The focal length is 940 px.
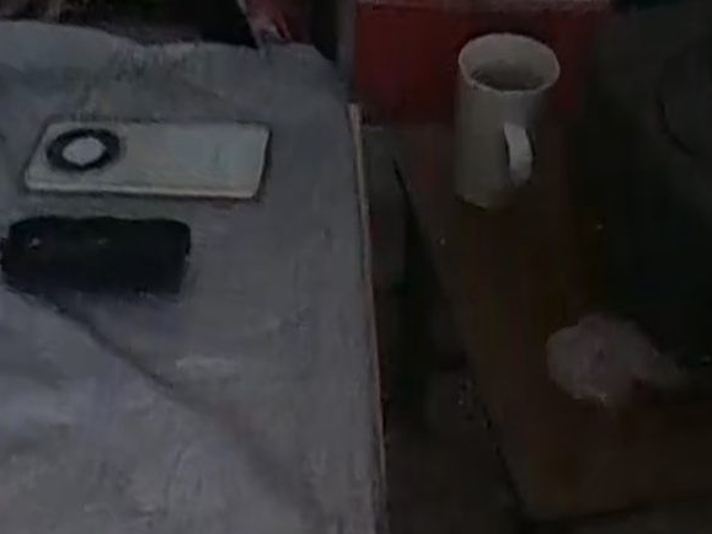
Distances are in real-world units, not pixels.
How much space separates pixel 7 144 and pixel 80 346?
0.199 m

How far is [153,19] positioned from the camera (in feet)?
3.408

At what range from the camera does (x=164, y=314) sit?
54.0cm

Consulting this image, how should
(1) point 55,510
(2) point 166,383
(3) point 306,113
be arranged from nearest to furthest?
1. (1) point 55,510
2. (2) point 166,383
3. (3) point 306,113

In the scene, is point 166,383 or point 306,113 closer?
point 166,383

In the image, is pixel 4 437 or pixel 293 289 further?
pixel 293 289

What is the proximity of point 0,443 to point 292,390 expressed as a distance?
0.509 feet

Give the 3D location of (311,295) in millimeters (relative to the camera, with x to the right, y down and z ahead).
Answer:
(-26, 17, 555)

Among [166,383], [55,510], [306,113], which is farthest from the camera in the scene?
[306,113]

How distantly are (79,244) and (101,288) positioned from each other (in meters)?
0.033

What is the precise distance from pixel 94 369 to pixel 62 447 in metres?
0.045

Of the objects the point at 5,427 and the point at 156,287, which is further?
the point at 156,287

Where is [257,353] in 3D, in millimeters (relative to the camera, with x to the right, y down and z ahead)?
(-56, 49, 535)

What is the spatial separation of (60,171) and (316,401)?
249 millimetres

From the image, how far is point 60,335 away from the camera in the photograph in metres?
0.519

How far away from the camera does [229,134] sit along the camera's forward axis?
668 mm

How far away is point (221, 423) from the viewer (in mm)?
506

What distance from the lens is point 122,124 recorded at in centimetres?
65.5

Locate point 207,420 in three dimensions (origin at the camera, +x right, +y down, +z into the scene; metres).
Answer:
(-0.080, 0.083, 0.506)

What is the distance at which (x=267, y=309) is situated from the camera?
551mm

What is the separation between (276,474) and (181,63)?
1.220ft

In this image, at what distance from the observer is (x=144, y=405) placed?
503mm

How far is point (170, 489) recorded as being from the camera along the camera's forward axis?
1.566 feet
